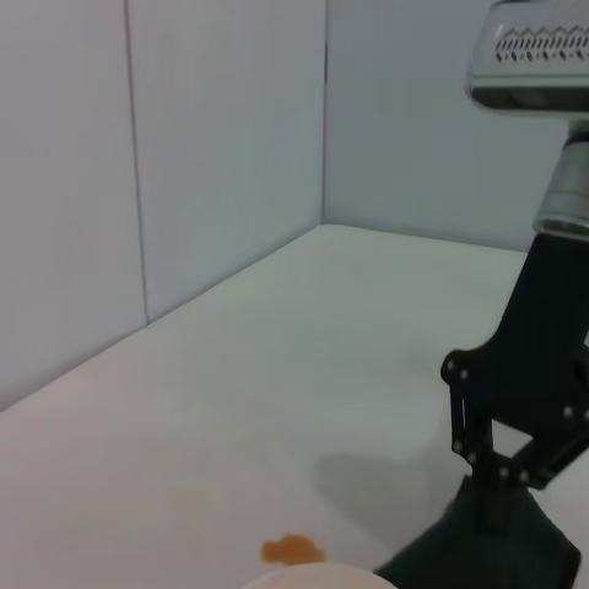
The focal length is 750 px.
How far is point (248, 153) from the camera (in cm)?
77.5
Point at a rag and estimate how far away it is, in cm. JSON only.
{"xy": [491, 554], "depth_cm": 34.3}
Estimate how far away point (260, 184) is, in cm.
81.5
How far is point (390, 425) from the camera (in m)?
0.535
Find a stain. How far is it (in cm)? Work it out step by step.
Position in the image: (292, 550)
Edges: (260, 549), (323, 549)
Size in pixels = 323 − 260 = 63 px
Actual size ≈ 3.4 cm
Distance = focal length × actual size ÷ size in pixels = 750 × 3.4 ÷ 63 = 40.5 cm
